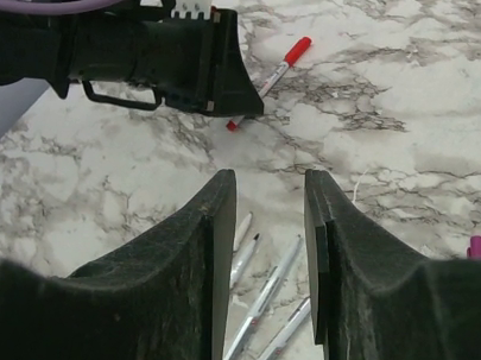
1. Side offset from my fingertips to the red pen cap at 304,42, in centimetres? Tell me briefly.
Should be 2.7 cm to the right.
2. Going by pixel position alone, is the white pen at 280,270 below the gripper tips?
Yes.
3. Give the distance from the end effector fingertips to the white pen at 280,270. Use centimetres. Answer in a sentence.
That's about 25.3 cm.
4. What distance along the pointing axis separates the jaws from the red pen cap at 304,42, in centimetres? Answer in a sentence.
The red pen cap at 304,42 is 33.4 cm ahead.
